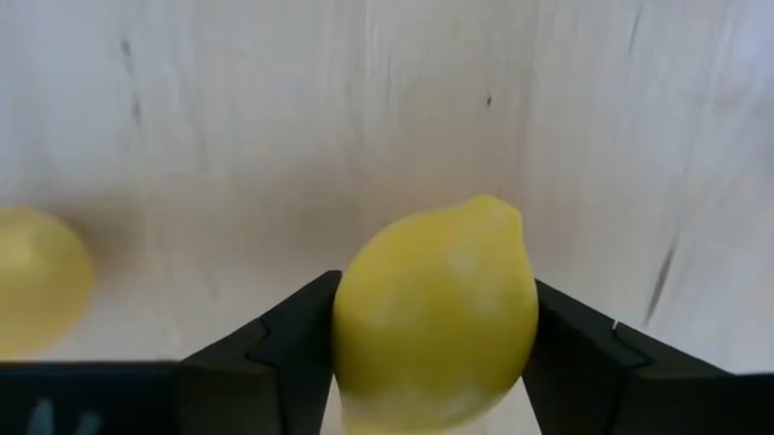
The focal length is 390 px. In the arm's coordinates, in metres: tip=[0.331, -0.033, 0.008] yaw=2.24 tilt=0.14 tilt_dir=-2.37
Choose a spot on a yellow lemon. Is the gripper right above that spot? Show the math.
Yellow lemon: at (437, 302)
Where the gripper would land: (426, 289)
Gap right in the picture ≈ 0.000 m
Gap up in the picture ≈ 0.011 m (measured parallel to the ground, though from here the point appears below the landing spot)
Picture right, in the arm's axes = (cos(yaw), sin(yaw)) = (cos(2.24), sin(2.24)) = (-0.620, 0.784)
Picture up, in the arm's axes = (-sin(yaw), cos(yaw)) = (-0.784, -0.620)
Move = gap right × picture right + gap up × picture up = 0.000 × (-0.620, 0.784) + 0.011 × (-0.784, -0.620) = (-0.009, -0.007) m
Target = tip + move = (0.331, -0.033) + (-0.009, -0.007) = (0.322, -0.040) m
Distance to move = √((-0.009)² + (-0.007)²) = 0.011 m
Lined up (within 0.02 m)? 0.011 < 0.02, so yes
